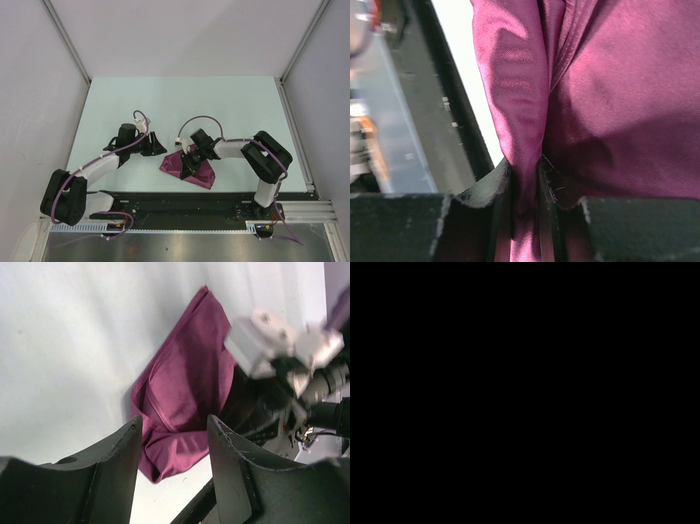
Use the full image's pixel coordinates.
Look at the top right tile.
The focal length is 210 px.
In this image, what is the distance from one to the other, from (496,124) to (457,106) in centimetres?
12.9

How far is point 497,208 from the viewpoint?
62mm

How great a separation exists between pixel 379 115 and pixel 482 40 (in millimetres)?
490

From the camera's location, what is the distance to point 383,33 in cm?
32.9

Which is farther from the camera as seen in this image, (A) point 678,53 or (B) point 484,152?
(B) point 484,152

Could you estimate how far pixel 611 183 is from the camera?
120 mm

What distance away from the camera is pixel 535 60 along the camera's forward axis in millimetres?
114

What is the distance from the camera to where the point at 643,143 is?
104mm

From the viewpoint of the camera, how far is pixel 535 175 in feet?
0.39

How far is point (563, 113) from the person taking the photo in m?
0.13

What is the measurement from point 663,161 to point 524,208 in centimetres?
7.3

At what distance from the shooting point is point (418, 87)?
27.6 centimetres

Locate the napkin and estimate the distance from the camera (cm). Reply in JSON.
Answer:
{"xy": [623, 93], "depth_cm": 10.5}

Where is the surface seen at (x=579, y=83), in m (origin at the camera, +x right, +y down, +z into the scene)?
(0.030, -0.026, 0.120)

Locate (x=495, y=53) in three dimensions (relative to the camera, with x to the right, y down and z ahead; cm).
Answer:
(-1.6, -4.0, 11.2)

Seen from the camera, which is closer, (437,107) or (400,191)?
(437,107)

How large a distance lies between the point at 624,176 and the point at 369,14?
0.43 m
